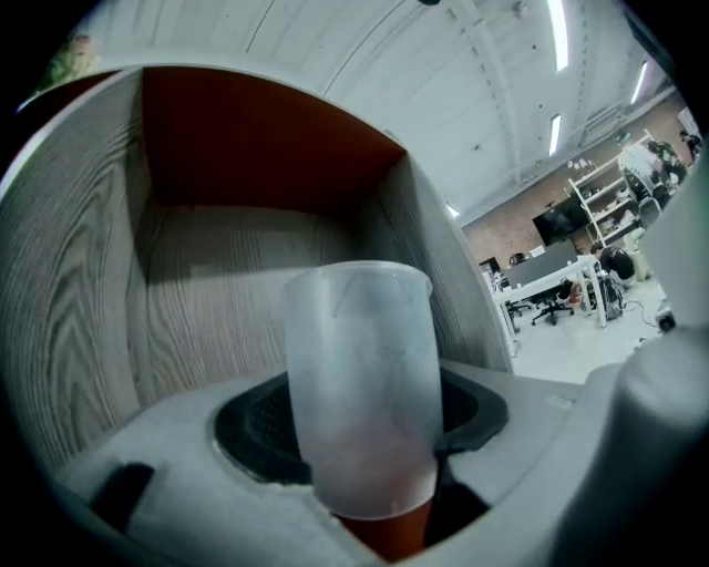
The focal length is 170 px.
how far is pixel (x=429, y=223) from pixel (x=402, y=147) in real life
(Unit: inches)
3.7 inches

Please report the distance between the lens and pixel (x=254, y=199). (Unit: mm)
161 millimetres

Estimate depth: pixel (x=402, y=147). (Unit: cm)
15.6 centimetres

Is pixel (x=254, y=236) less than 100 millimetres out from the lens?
no

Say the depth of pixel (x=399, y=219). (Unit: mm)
187 millimetres

